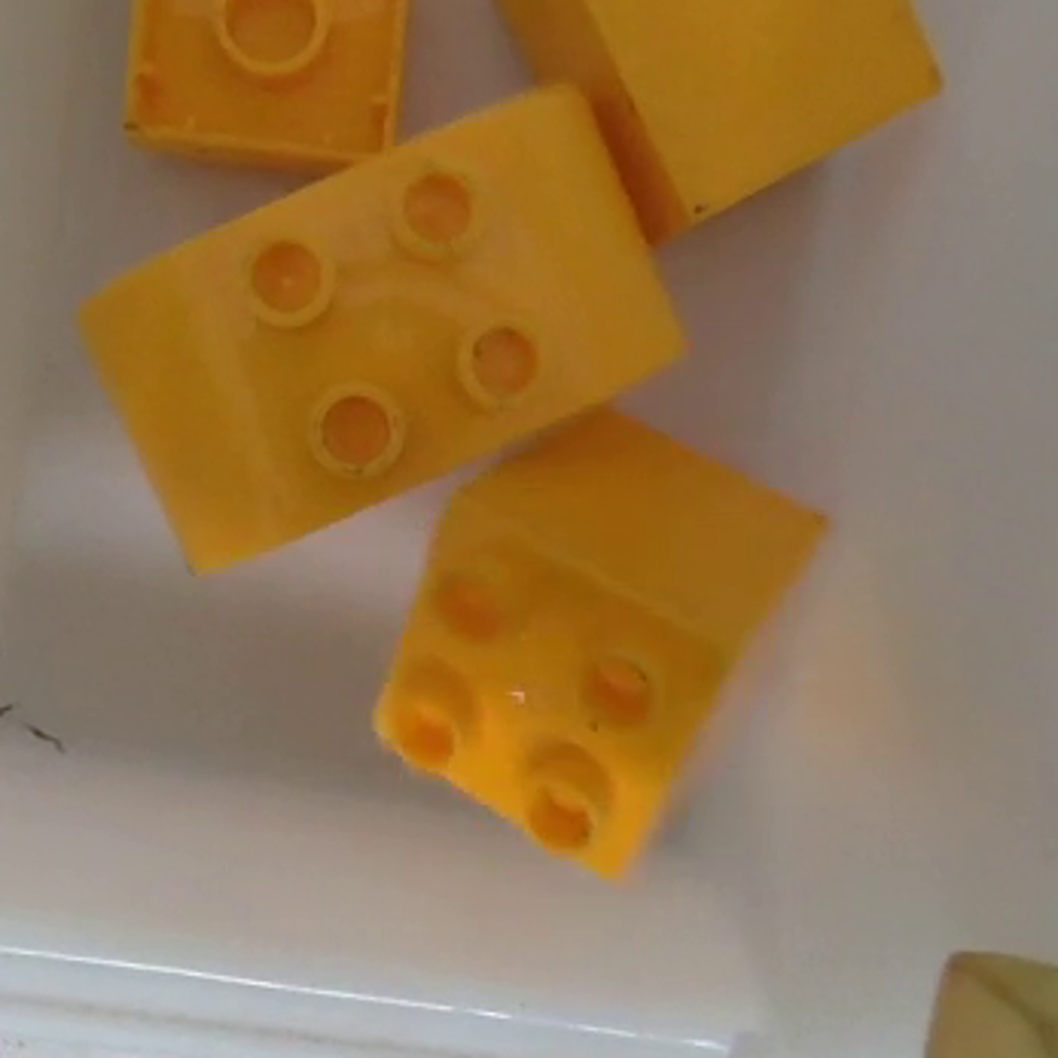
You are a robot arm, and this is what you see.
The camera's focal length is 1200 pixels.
Using column numbers that increase to the right, is the column of the yellow lego located at 611,568 the smaller number compared with the yellow block located at 446,297?
no
If this photo were printed on clear film and viewed from the front, would the yellow block located at 446,297 be on the right or left of the yellow lego located at 611,568?
left
Trimming the image from the bottom edge upward, which of the yellow lego located at 611,568 or the yellow block located at 446,297 stays visible longer?
the yellow block
If the photo is trimmed a little at a time from the top, which of the yellow block located at 446,297 or the yellow lego located at 611,568 gets cut off first?
the yellow block
